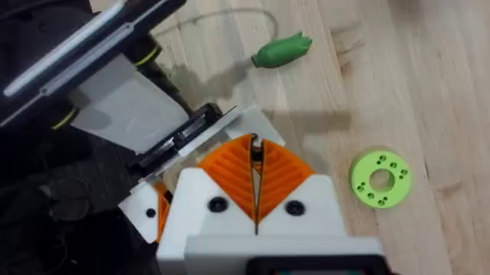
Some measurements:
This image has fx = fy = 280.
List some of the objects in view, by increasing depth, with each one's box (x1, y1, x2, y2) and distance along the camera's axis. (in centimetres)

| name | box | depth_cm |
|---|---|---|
| green toy | [252, 31, 312, 68] | 40.7 |
| lime green ring | [350, 150, 412, 209] | 42.5 |

